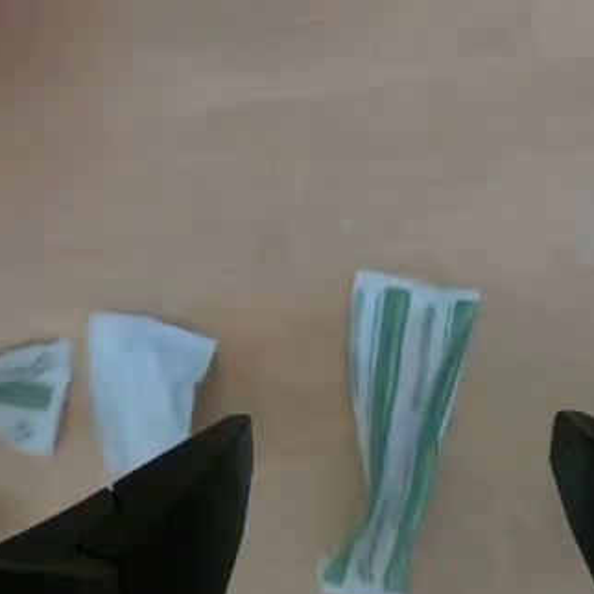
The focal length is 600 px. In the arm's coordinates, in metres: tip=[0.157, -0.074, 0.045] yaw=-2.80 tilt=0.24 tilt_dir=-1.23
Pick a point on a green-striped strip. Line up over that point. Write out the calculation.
Green-striped strip: at (399, 427)
Where the gripper would land: (381, 378)
Gap right in the image ≈ 0.006 m
Gap up in the image ≈ -0.014 m
Image right, in the arm's axes = (cos(yaw), sin(yaw)) = (cos(-2.80), sin(-2.80)) = (-0.942, -0.335)
Image up, in the arm's axes = (-sin(yaw), cos(yaw)) = (0.335, -0.942)
Move = gap right × image right + gap up × image up = 0.006 × (-0.942, -0.335) + (-0.014) × (0.335, -0.942) = (-0.010, 0.011) m
New position = tip + move = (0.157, -0.074) + (-0.010, 0.011) = (0.147, -0.063) m
Length of the move = √((-0.010)² + 0.011²) = 0.015 m
Lined up to begin with (within 0.02 m)? 0.015 < 0.02, so yes
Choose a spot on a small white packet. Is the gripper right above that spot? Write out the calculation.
Small white packet: at (141, 388)
Where the gripper would land: (381, 378)
Gap right in the image ≈ -0.065 m
Gap up in the image ≈ -0.003 m
Image right, in the arm's axes = (cos(yaw), sin(yaw)) = (cos(-2.80), sin(-2.80)) = (-0.942, -0.335)
Image up, in the arm's axes = (-sin(yaw), cos(yaw)) = (0.335, -0.942)
Move = gap right × image right + gap up × image up = -0.065 × (-0.942, -0.335) + (-0.003) × (0.335, -0.942) = (0.060, 0.025) m
New position = tip + move = (0.157, -0.074) + (0.060, 0.025) = (0.217, -0.049) m
Length of the move = √(0.060² + 0.025²) = 0.065 m
Lined up (within 0.02 m)? 0.065 ≥ 0.02, so no
